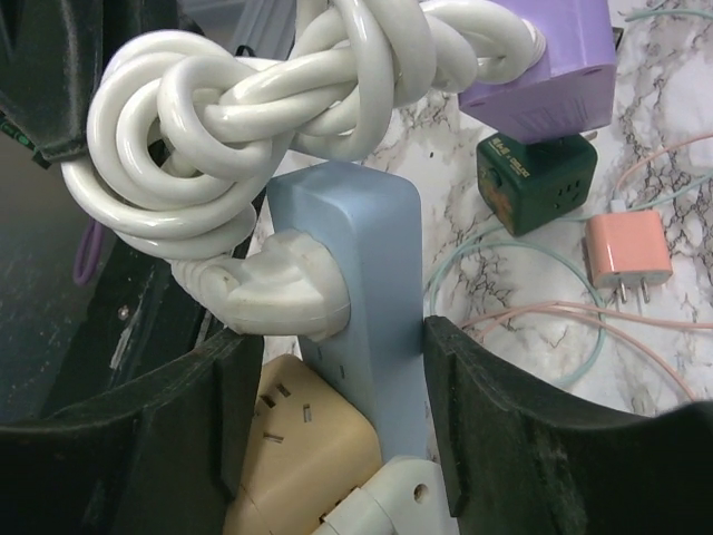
Suppose the fingertips of the gripper sit at the origin. Along the camera axes, x forward, y left, z up, where is the white plug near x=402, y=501, in millimeters? [-31, -18, -43]
Measured from the camera, what are the coordinates of the beige cube adapter along x forward, y left, z up? Please use millimeters. [119, 13, -48]
